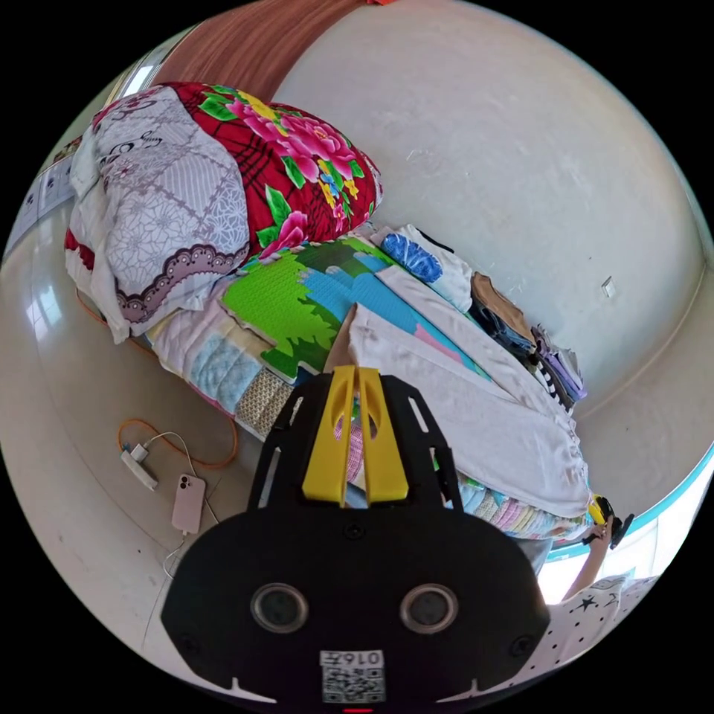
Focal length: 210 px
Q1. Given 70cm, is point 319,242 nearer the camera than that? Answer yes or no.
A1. Yes

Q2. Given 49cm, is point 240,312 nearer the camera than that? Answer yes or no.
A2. Yes

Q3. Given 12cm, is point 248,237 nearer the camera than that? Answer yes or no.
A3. No

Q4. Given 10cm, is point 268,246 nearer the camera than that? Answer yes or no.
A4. No

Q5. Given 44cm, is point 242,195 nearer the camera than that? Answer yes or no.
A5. Yes

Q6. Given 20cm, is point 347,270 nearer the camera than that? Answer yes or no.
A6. No

